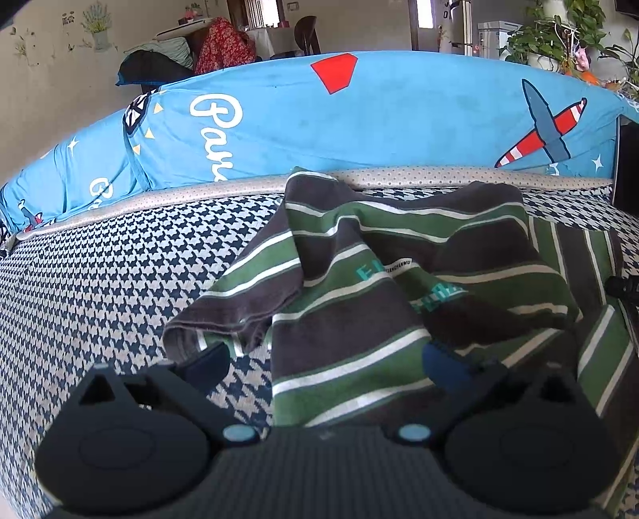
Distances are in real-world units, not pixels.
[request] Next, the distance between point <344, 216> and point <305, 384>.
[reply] Best guess: 0.158 m.
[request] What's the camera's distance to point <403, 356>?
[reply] 0.170 m from the camera.
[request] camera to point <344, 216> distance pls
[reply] It's about 0.271 m away.
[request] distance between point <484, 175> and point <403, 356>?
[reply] roughly 0.292 m
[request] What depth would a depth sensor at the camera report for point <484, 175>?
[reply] Roughly 0.335 m from the viewpoint.
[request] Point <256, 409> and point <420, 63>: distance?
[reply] Looks like 0.418 m.
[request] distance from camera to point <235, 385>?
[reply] Approximately 0.207 m.
